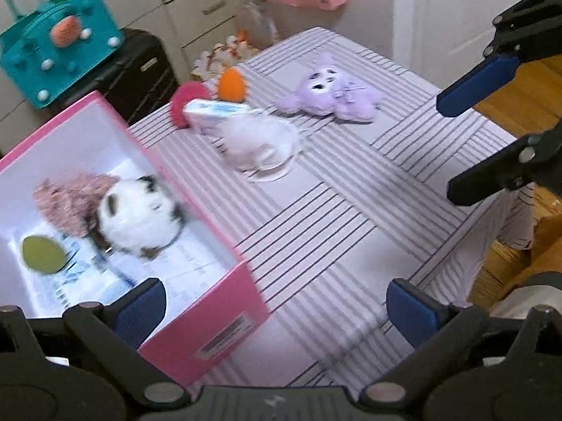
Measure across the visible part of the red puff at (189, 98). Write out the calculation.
Real size: about 6.0 cm
Edges: (172, 121), (202, 83)
Apparent size = sqrt((202 - 172)^2 + (121 - 83)^2) = 48 px
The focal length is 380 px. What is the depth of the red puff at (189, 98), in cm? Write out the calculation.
Depth = focal length * real size / apparent size = 380 * 6.0 / 48 = 47.5 cm
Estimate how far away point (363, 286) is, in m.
0.31
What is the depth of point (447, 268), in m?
0.31
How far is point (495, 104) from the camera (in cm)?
122.6
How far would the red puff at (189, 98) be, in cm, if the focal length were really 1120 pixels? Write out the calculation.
Depth = focal length * real size / apparent size = 1120 * 6.0 / 48 = 140.0 cm
